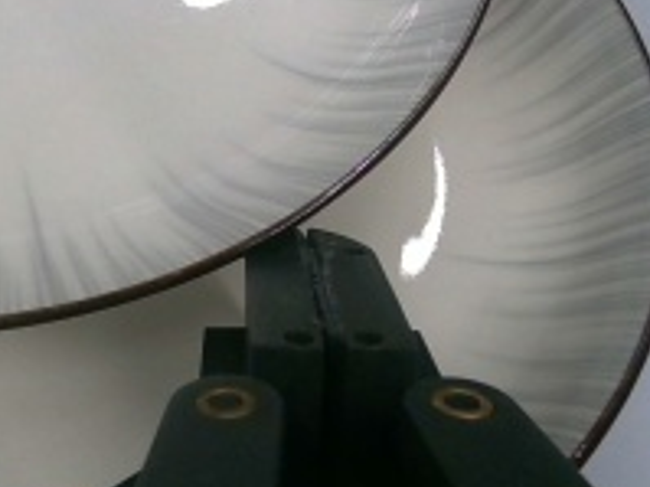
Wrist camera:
The surface at (272, 485) and the surface at (289, 266): which of them is farther from the lens? Reply in plain English.
The surface at (289, 266) is farther.

What's the depth of the surface at (468, 472) in this frame? In m, please. Reply in plain English.
About 0.062 m.

i need the depth for the surface at (210, 442)
In m, please. Reply in plain English.
Somewhere near 0.064 m.

Work out how far the surface at (311, 436) is from the camera's viewpoint. In m, please. Reply in plain English.
The depth is 0.078 m.

How far is the surface at (400, 384) from where the picture was taken? In m, please. Reply in plain English.
It's roughly 0.077 m from the lens.

Can you tell how far the surface at (452, 426) is from the camera? In m, please. Reply in plain English.
I'd say 0.067 m.

How much distance lies between the surface at (210, 442) and the surface at (272, 485), point to point? In m, please. Reply in plain English.
Approximately 0.008 m.

